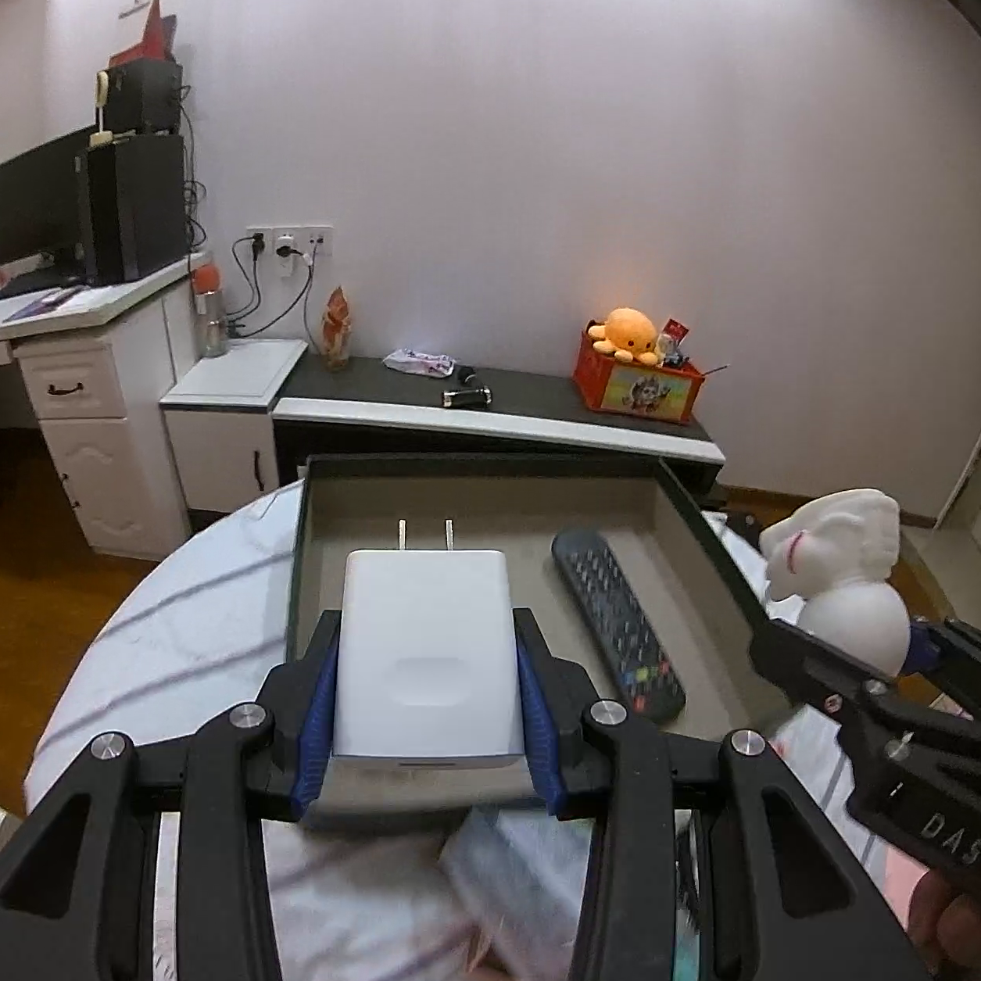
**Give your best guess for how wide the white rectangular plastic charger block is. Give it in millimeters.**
39 millimetres

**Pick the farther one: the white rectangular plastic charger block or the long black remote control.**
the long black remote control

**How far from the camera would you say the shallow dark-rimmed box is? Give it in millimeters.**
364 millimetres

